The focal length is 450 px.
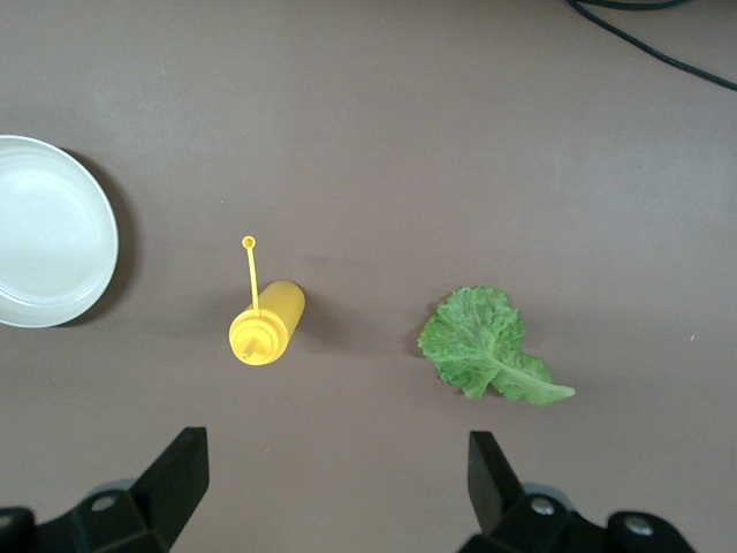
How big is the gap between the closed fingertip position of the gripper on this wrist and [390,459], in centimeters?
39.8

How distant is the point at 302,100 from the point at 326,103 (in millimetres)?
25

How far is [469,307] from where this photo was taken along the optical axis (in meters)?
0.485

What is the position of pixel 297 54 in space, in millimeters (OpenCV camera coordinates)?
(-75, -228, 451)

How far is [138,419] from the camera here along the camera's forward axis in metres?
0.521

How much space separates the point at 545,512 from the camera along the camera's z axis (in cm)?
10.1

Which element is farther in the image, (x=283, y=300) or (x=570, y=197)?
(x=570, y=197)

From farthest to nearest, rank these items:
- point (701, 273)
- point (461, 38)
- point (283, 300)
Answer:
point (701, 273) > point (461, 38) > point (283, 300)

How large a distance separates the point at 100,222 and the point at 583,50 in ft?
1.759

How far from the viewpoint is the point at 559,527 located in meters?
0.097

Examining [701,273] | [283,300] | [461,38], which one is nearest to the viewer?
[283,300]

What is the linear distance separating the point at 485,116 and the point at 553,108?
7.1cm

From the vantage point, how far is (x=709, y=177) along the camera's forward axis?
471 millimetres

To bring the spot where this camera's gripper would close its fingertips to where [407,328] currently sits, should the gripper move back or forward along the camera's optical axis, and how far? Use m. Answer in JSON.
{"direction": "forward", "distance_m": 0.337}

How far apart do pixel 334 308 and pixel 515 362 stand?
20.8 cm

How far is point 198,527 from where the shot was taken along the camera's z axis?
1.789 ft

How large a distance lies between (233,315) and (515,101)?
0.379 meters

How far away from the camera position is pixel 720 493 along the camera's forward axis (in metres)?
0.535

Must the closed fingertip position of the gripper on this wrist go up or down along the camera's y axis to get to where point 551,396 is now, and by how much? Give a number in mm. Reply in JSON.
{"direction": "down", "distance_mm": 66}

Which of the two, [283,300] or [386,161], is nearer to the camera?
[283,300]

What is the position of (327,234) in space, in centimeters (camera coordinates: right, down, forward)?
(-4.7, -4.8, 48.3)

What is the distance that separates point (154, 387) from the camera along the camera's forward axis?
0.515 meters

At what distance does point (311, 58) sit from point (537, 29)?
0.757ft

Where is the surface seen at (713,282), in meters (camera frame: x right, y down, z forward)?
(0.380, 0.005, 0.491)

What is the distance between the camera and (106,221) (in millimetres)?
471

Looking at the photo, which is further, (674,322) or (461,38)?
(674,322)

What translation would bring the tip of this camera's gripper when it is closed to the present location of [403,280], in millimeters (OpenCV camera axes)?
(46, -57, 327)
